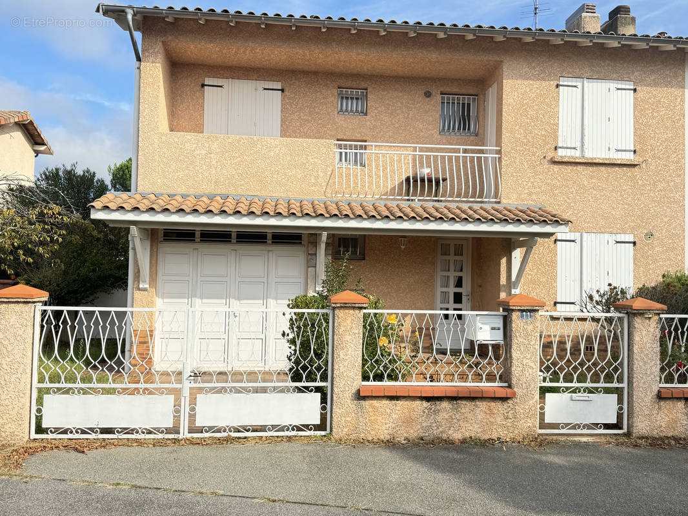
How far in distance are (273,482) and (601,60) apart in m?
9.89

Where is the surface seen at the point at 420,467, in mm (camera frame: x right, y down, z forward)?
(742, 2038, 5359)

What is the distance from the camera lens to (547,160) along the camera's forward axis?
416 inches

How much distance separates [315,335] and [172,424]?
6.05 ft

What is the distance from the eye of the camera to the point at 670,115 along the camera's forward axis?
422 inches

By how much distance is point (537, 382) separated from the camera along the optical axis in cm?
626

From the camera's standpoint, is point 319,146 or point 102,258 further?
point 102,258

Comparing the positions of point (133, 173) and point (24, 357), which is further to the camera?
point (133, 173)

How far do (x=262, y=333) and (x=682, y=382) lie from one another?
6.65m

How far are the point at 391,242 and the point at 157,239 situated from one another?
174 inches

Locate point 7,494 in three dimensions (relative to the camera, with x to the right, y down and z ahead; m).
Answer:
(-2.77, 1.95, 4.55)

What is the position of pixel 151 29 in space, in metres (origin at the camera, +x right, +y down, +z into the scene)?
(-3.45, -4.09, 9.91)

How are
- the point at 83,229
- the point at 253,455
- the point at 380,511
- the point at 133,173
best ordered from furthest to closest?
the point at 83,229, the point at 133,173, the point at 253,455, the point at 380,511

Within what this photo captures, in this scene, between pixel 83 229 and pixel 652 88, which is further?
pixel 83 229

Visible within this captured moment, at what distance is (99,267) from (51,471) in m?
8.49

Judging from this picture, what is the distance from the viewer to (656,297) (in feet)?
31.9

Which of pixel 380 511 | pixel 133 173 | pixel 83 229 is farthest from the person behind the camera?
pixel 83 229

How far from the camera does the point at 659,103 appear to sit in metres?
10.7

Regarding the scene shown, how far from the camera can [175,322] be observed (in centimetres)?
979

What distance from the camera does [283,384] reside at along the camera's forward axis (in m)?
6.00

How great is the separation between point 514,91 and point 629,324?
5663mm

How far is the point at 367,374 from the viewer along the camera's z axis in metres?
6.37

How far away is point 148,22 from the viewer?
9914 millimetres
